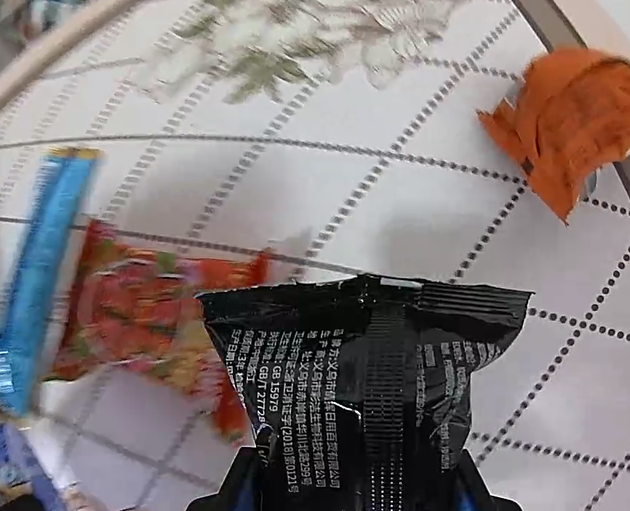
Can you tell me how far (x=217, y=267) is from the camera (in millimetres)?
198

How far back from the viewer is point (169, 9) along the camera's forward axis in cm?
25.4

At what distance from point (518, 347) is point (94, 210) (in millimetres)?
223

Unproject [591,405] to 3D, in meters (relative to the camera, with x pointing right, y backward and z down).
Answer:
(0.112, -0.150, 0.057)

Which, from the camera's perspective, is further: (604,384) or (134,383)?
(134,383)

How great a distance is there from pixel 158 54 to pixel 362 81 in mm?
130

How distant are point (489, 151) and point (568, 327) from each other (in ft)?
0.270

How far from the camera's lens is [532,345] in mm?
162

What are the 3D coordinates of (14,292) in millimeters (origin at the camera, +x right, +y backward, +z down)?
(-167, -209, 12)

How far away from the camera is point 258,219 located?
0.662 feet

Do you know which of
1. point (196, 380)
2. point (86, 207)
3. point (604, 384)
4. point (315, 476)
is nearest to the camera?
point (315, 476)

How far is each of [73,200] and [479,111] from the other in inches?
8.40

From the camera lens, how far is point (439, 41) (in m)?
0.201

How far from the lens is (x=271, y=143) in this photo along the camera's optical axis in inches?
8.23

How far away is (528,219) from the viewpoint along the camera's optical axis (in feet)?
0.567

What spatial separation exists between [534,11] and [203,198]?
197 mm

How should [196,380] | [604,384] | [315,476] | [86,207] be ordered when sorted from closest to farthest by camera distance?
[315,476] → [604,384] → [196,380] → [86,207]

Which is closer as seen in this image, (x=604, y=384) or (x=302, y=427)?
(x=302, y=427)

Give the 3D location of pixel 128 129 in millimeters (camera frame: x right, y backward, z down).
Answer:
(-106, -236, -76)

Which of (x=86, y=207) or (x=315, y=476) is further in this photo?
(x=86, y=207)

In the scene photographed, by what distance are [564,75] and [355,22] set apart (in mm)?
114

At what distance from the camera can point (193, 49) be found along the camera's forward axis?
9.37 inches

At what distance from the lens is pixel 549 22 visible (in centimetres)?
19.1
